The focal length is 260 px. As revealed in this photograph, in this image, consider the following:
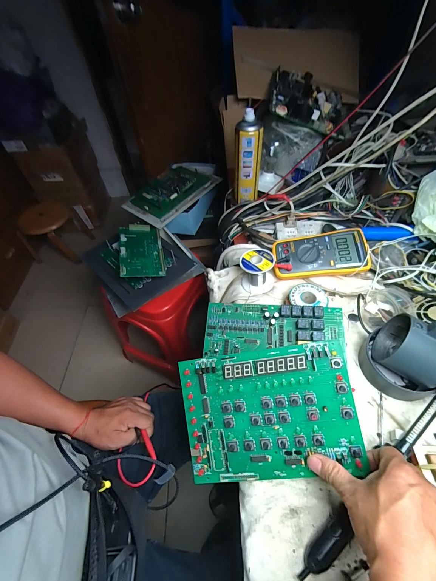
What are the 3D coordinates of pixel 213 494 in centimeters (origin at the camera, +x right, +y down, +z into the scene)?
(-1.3, 61.9, 78.2)

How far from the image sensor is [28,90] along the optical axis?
107.4cm

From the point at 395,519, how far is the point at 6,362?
52.5cm

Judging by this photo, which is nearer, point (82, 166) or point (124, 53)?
point (124, 53)

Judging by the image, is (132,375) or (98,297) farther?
(98,297)

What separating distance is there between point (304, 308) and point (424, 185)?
0.372m

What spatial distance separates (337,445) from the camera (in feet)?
1.026

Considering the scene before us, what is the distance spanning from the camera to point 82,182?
1413mm

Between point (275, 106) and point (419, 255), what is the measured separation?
1.604ft

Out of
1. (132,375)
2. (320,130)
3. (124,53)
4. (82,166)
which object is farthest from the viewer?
(82,166)

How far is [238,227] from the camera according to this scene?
633 mm

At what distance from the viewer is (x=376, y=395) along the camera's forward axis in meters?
0.388

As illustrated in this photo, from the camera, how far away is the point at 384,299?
1.573 ft

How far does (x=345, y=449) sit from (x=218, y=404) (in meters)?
0.163

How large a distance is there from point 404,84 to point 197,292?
0.681m

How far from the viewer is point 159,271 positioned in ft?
2.305

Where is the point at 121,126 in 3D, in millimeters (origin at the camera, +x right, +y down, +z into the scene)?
(-577, -985, 1549)

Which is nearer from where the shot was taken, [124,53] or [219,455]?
[219,455]

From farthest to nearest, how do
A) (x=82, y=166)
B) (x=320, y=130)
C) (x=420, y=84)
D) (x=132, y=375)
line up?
(x=82, y=166) > (x=132, y=375) > (x=320, y=130) > (x=420, y=84)

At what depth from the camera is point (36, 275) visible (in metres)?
1.504

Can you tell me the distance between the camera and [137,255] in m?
0.720

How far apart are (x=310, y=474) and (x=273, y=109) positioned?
75.7 cm

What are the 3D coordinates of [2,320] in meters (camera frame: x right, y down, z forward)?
(-0.947, 0.132, 1.135)
